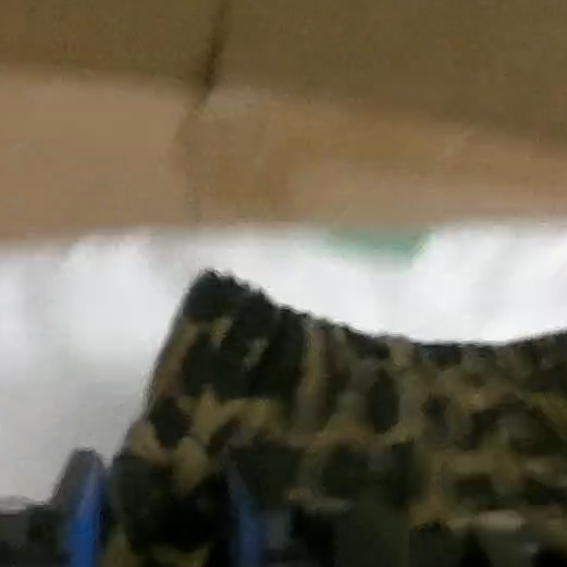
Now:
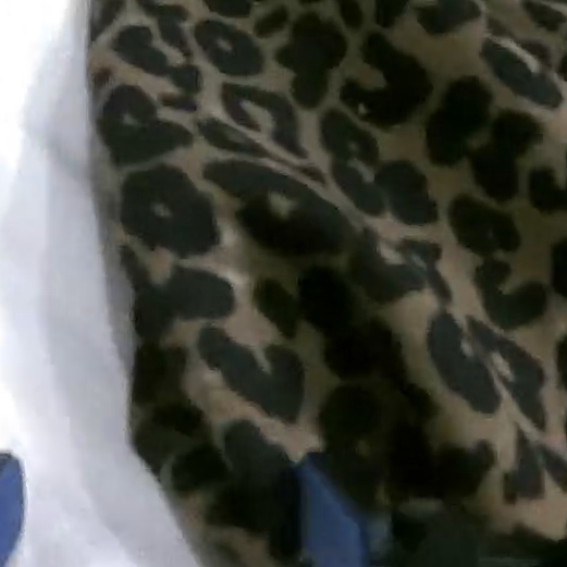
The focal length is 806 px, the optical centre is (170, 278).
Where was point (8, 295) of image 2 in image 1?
out of view
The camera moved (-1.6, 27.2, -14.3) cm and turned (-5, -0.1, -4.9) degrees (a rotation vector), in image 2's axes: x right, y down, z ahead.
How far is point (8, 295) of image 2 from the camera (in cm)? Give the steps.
In image 1: out of view, so can't triangulate
Depth ≈ 21.4 cm
